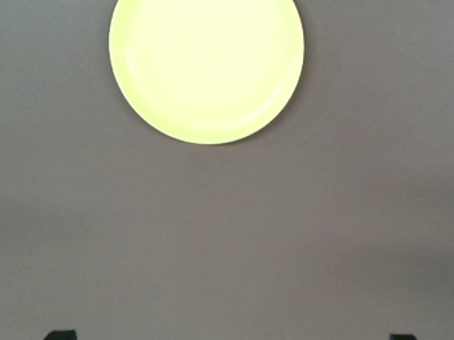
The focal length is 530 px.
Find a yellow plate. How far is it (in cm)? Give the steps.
Pixel: (207, 45)
Opposite edges: (109, 45), (305, 45)
Size in the image = 305 - 109 = 196 px
Actual size: about 18.7 cm
Depth = focal length * actual size / size in the image = 530 * 18.7 / 196 = 50.6 cm
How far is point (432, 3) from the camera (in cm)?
50.1
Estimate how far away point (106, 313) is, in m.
0.575
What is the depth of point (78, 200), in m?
0.550
